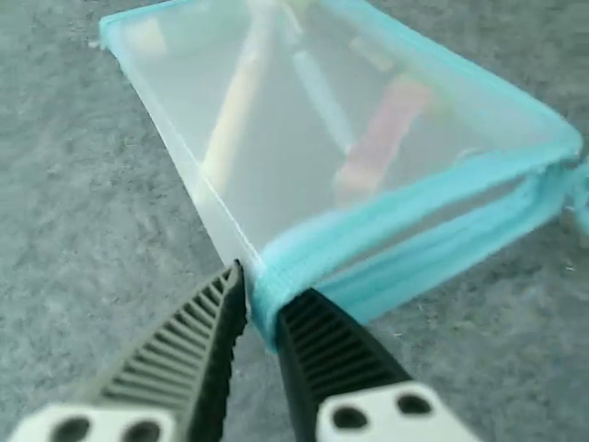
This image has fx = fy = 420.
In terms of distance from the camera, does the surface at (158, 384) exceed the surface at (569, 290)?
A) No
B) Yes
A
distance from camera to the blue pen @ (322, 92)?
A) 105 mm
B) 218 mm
B
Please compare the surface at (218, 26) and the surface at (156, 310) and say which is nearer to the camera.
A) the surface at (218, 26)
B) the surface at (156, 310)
B
